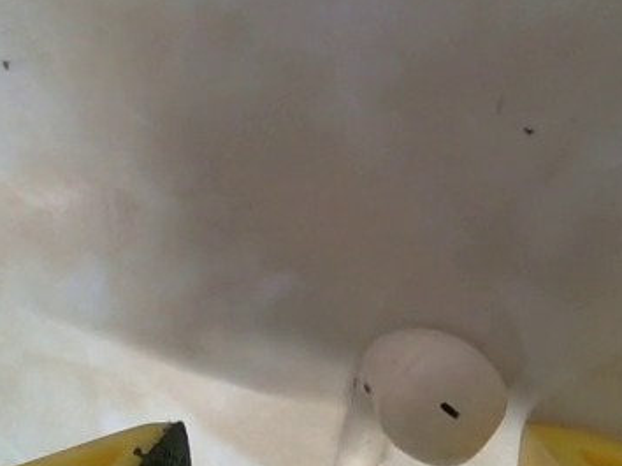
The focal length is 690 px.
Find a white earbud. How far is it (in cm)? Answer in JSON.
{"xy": [427, 394], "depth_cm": 8.7}
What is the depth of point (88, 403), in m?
0.12
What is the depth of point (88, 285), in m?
0.11
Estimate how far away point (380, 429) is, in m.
0.10
